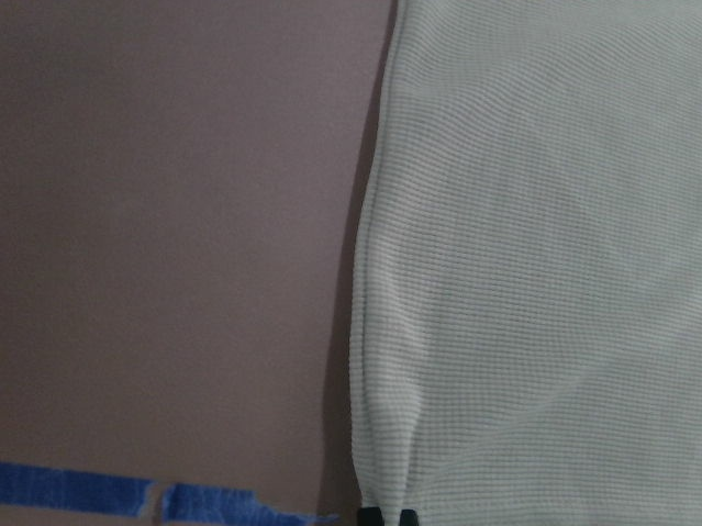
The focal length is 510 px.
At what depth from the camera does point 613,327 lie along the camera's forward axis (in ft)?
0.632

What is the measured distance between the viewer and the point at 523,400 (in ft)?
0.572

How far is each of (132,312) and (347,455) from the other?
76 mm

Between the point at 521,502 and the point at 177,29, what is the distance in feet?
0.618

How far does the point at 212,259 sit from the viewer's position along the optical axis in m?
0.150

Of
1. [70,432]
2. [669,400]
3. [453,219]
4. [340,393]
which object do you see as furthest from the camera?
[669,400]

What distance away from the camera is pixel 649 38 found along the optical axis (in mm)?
218

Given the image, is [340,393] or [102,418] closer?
[102,418]

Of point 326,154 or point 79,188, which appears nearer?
point 79,188

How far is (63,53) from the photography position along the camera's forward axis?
14.4 centimetres

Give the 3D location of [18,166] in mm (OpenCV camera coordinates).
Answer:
(-89, -26, 137)

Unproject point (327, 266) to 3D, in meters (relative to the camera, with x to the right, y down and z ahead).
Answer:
(-0.007, 0.001, 0.161)

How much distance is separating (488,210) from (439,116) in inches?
1.46

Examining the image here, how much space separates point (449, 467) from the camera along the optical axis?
6.45 inches

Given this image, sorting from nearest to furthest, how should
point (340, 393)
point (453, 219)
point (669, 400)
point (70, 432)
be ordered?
point (70, 432) → point (340, 393) → point (453, 219) → point (669, 400)

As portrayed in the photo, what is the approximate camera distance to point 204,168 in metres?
0.153

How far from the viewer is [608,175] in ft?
0.665

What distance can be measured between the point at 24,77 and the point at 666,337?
0.236 m

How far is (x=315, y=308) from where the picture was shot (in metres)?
0.158

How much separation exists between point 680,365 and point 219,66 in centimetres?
20.4

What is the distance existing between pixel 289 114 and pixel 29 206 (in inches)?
3.09

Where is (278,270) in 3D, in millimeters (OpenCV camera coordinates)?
(-22, 2, 156)
